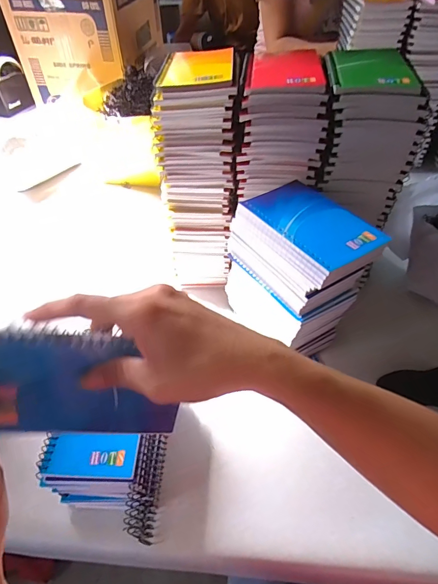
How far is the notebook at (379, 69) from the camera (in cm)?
40.1
